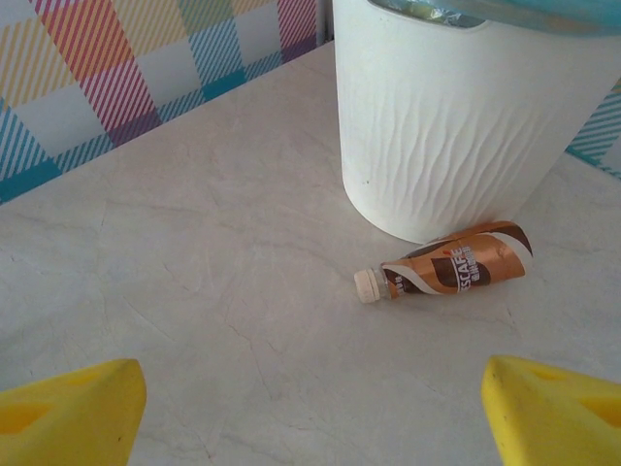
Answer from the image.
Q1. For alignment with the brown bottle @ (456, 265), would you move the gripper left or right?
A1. It's right for the brown bottle @ (456, 265).

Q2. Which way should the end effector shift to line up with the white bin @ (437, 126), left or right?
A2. That's right.

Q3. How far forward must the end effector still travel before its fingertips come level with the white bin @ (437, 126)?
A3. 22.9 centimeters more.

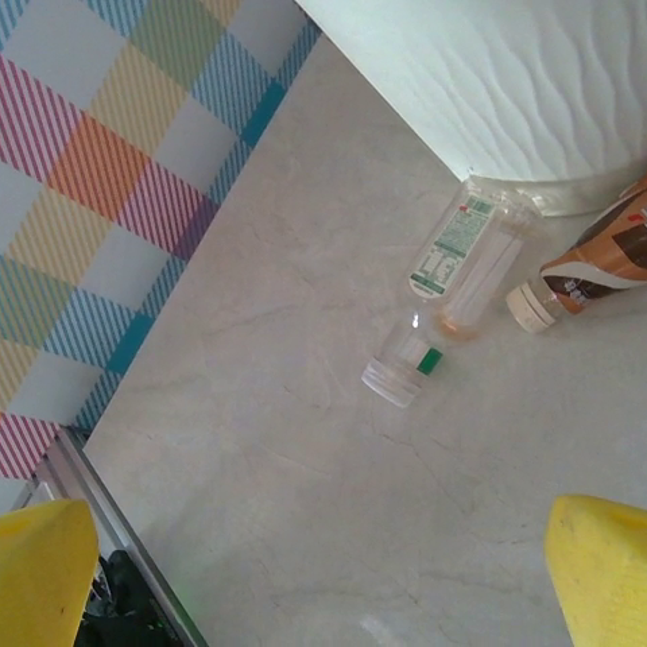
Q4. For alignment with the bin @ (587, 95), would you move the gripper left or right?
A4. It's right for the bin @ (587, 95).

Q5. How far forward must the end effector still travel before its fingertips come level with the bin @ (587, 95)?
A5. 21.7 centimeters more.

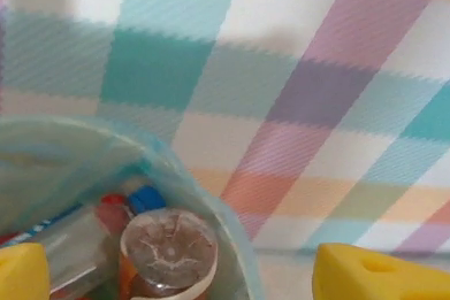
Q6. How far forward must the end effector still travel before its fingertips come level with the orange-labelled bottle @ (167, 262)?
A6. 12.3 centimeters more.

